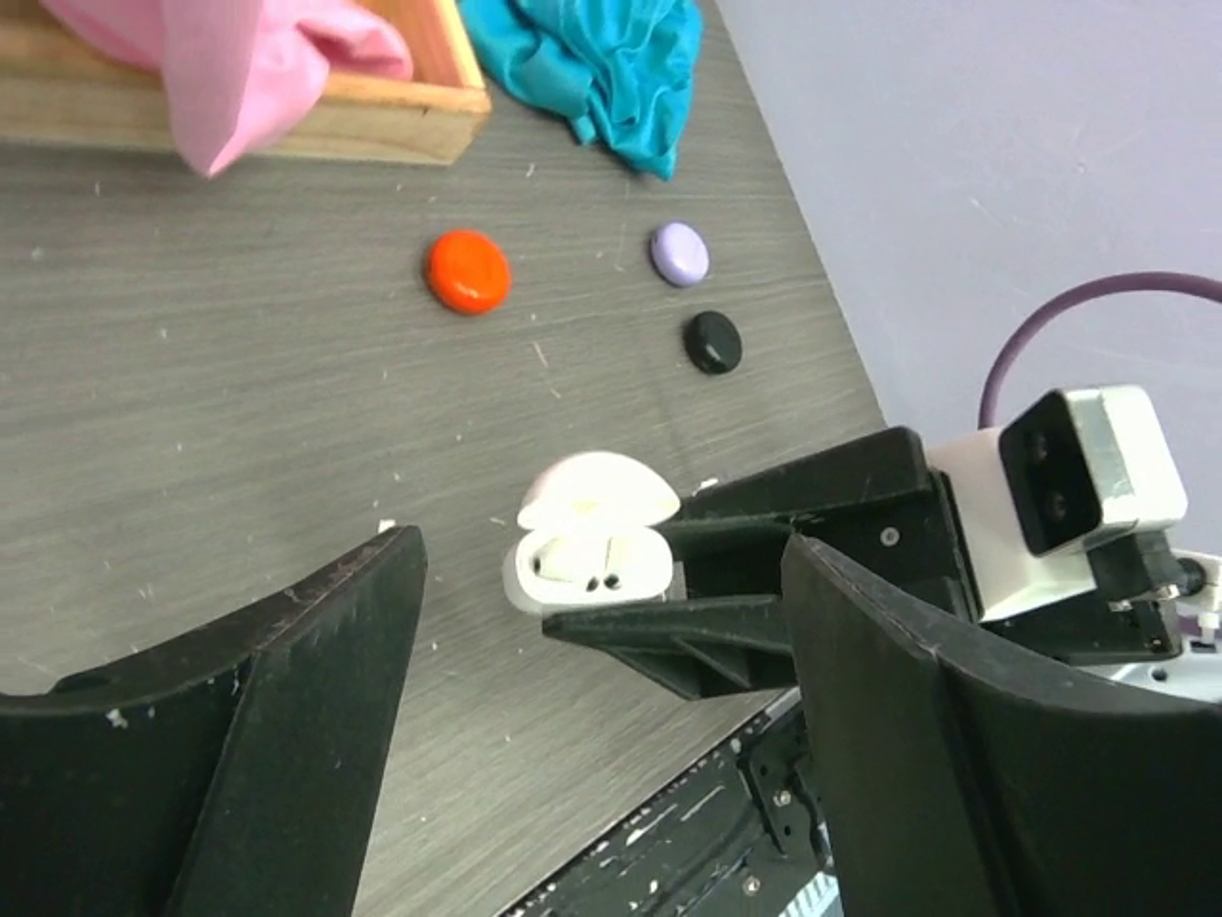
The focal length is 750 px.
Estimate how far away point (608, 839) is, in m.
0.397
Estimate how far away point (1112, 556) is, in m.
0.204
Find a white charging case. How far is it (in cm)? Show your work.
Pixel: (596, 497)
Edges: (584, 607), (598, 450)
Apparent size = √((598 − 584)² + (607 − 450)²) = 158 px
Real size ≈ 4.4 cm
Depth = focal length × real size ÷ apparent size = 750 × 4.4 ÷ 158 = 20.9 cm
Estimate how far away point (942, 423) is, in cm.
71.8
